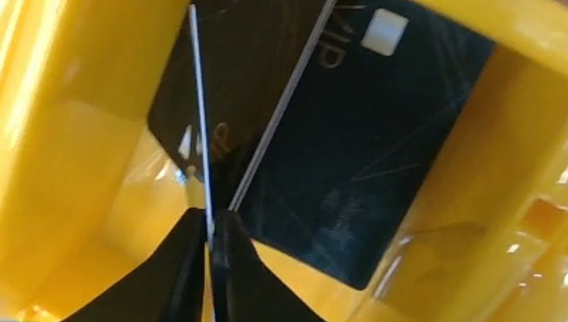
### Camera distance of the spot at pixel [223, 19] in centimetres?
17.2

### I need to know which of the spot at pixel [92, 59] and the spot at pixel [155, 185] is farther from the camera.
spot at pixel [155, 185]

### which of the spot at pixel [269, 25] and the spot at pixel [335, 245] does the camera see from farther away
spot at pixel [335, 245]

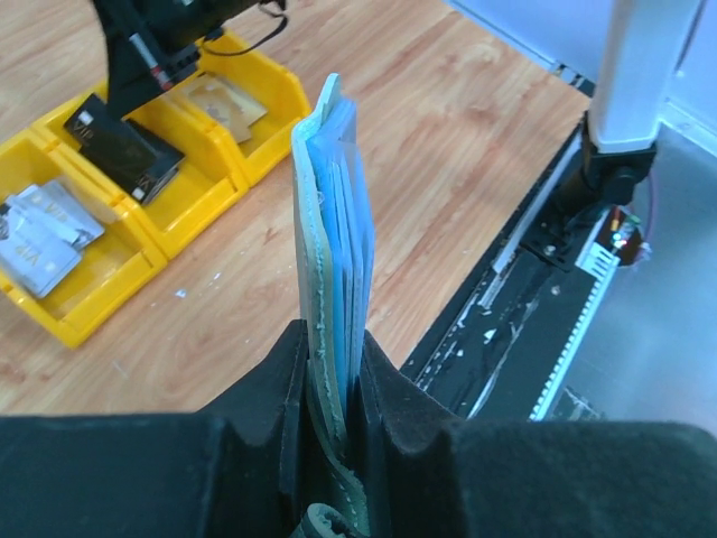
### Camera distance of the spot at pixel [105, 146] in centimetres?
48.7

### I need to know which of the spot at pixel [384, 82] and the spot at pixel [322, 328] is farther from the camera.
spot at pixel [384, 82]

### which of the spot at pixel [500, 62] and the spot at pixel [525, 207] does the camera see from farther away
spot at pixel [500, 62]

